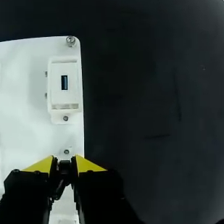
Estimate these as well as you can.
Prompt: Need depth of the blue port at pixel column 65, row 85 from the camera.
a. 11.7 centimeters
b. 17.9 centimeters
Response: a. 11.7 centimeters

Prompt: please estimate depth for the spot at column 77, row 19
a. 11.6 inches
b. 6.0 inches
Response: b. 6.0 inches

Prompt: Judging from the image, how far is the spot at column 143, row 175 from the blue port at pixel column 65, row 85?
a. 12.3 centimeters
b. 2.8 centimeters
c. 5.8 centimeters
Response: a. 12.3 centimeters

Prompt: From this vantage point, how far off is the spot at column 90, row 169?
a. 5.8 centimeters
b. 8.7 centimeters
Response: b. 8.7 centimeters

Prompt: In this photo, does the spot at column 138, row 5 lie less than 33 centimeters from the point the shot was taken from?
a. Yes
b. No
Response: a. Yes

